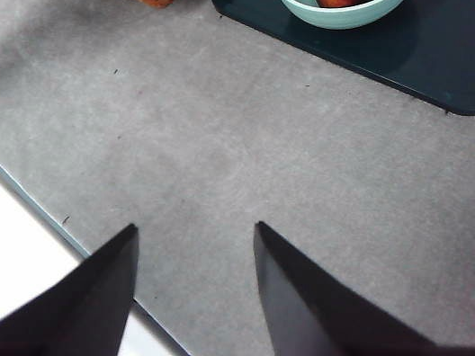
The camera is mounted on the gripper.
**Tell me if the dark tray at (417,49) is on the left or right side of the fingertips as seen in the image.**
Right.

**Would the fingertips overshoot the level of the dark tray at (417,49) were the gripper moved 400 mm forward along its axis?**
Yes.

